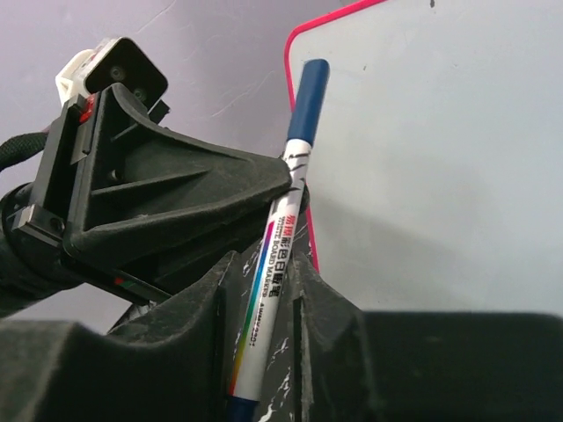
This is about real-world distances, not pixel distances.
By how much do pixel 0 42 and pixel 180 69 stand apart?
0.266 meters

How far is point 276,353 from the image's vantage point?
46.7 cm

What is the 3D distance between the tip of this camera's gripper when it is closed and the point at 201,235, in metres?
0.027

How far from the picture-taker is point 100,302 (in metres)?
0.735

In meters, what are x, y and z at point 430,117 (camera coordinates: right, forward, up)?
(0.096, 0.245, 0.060)

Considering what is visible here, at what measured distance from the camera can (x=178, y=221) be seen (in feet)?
0.459

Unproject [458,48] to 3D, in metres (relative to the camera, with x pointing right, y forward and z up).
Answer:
(0.102, 0.219, 0.093)

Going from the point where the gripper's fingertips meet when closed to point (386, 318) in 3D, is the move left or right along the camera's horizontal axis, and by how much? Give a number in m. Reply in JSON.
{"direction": "right", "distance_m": 0.017}

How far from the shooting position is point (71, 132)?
0.183 metres

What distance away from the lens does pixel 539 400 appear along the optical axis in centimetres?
3.0

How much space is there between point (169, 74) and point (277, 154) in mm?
270

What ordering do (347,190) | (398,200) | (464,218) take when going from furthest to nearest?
(347,190) → (398,200) → (464,218)

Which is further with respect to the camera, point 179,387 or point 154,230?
point 154,230

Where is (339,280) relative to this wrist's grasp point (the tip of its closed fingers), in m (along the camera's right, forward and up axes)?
(0.062, 0.214, -0.047)

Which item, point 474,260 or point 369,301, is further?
point 369,301

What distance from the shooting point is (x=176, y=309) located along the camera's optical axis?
90 millimetres

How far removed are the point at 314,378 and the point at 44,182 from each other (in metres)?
0.148

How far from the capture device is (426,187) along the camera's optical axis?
0.261 metres

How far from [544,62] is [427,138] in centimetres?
7.6

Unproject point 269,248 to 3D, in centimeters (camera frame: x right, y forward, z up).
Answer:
(-0.4, 13.0, -1.3)

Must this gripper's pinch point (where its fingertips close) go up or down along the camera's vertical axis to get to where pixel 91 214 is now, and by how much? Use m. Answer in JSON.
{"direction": "up", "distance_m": 0.018}

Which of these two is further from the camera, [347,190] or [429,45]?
[347,190]

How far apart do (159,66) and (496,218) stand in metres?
0.615

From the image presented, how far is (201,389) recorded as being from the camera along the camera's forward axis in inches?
3.05

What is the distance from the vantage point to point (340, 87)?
11.64 inches

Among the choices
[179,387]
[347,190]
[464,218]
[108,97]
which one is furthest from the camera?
[347,190]

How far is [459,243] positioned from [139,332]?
0.232 meters
